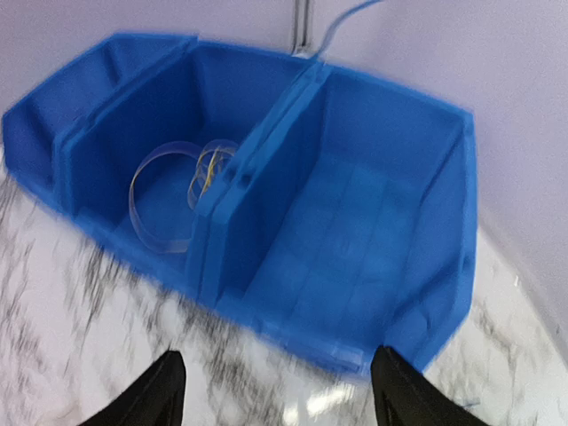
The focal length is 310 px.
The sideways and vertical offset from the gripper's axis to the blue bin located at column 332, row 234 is 0.05 metres to the right and 0.06 metres down.
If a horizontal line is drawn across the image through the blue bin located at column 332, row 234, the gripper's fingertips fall below it.
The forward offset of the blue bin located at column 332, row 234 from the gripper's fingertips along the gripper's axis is 0.19 metres.
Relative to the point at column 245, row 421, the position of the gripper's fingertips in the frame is higher.
